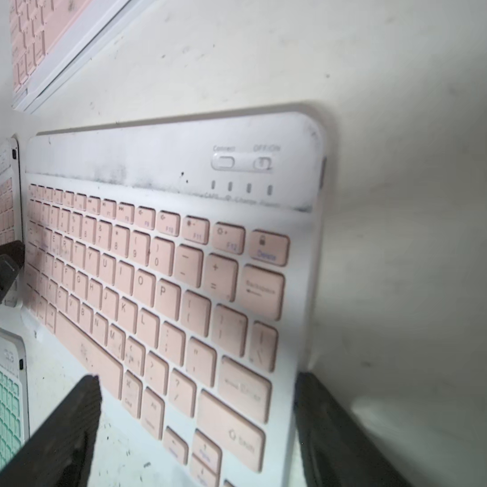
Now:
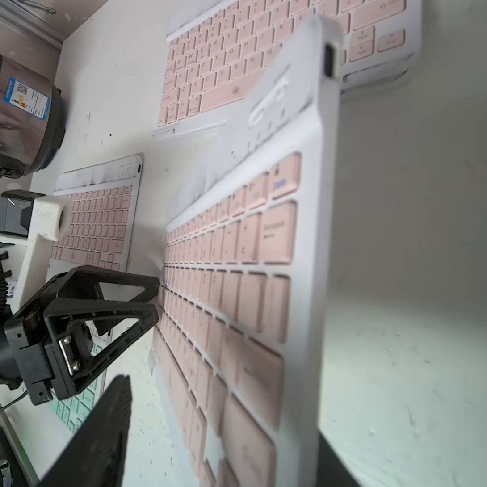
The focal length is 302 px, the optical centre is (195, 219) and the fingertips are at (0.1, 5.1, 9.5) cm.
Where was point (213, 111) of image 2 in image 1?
[56, 46]
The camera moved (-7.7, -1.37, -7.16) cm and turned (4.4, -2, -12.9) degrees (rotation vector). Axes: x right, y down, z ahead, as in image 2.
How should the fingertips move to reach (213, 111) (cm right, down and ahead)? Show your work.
Match in image 1: (56, 46)
Lens distortion: small
Corrected for the turn = (56, 46) rotated by (-4.4, 2, 12.9) degrees = (111, 54)
Parallax in x = 111 - 213 = -102 px
Pixels from centre = 111 - 195 = -84 px
Depth = (focal length · move right - pixels from centre · move ahead) / parallax = (302 · (-7.7) - (-84) · (-7.16)) / (-102) = (-2325.4 - 601.44) / (-102) = -2926.84 / (-102) = 28.7 cm
Right of the camera ≈ 1.7 cm
Down from the camera ≈ -9.6 cm
Offset = (right, down, depth) - fingertips = (1.7, -9.6, 28.7) - (0.1, 5.1, 9.5) = (1.6, -14.7, 19.2) cm
Between the fingers? no
